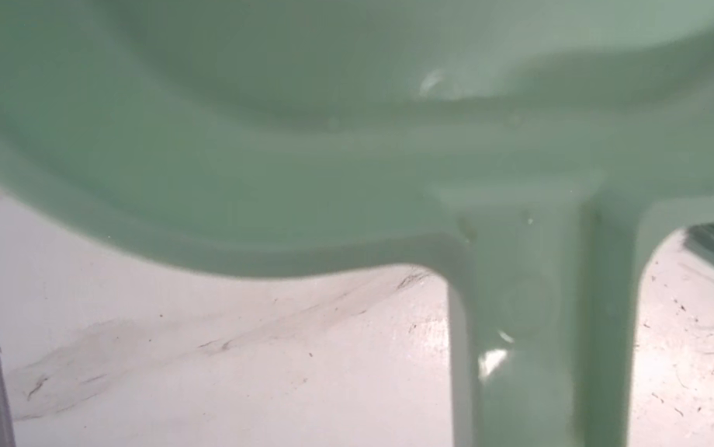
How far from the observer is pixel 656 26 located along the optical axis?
89mm

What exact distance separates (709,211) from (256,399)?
25.5 centimetres

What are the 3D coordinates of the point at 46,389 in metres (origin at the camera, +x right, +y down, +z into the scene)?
(-0.162, 0.085, 0.329)

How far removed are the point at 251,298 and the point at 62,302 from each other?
10.5cm

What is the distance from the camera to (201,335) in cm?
28.6

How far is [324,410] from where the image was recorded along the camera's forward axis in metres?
0.273

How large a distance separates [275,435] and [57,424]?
129mm

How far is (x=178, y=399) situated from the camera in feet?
0.988

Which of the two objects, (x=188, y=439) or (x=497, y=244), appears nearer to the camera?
(x=497, y=244)

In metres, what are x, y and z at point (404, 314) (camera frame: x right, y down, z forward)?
(0.024, 0.040, 0.245)

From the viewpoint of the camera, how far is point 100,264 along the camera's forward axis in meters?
0.295

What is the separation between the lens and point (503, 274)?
0.247 feet

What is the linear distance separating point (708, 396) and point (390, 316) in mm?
149

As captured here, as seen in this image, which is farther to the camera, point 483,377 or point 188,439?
point 188,439

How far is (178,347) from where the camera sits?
0.960 ft

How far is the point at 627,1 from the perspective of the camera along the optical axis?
8.9 cm

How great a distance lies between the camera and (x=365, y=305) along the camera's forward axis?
0.822ft

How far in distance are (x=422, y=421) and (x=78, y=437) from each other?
0.647 feet

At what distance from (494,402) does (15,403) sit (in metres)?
0.337

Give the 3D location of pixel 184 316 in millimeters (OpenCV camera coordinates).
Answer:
(-81, 44, 286)
